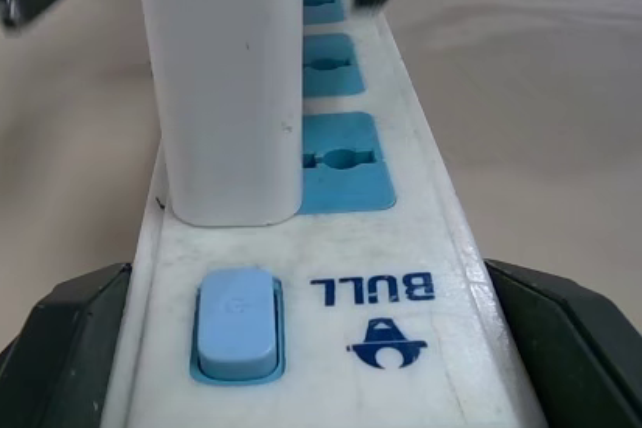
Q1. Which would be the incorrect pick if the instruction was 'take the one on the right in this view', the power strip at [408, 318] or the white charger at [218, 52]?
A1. The white charger

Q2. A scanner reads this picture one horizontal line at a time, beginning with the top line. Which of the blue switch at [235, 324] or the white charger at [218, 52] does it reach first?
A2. The white charger

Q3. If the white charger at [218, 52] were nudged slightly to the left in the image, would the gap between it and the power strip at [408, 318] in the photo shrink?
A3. No

